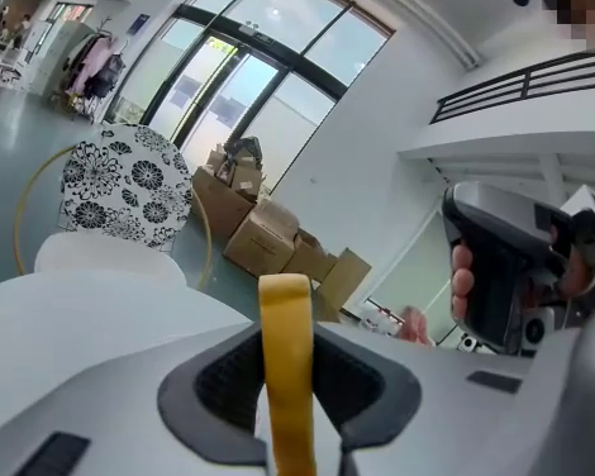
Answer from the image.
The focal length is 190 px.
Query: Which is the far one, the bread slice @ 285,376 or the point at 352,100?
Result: The point at 352,100, by depth.
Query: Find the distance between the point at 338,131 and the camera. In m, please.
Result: The camera is 2.47m from the point at 338,131.
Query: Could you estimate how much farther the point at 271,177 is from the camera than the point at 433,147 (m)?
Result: About 0.83m.
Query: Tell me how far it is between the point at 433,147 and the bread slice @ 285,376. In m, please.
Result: About 2.78m.
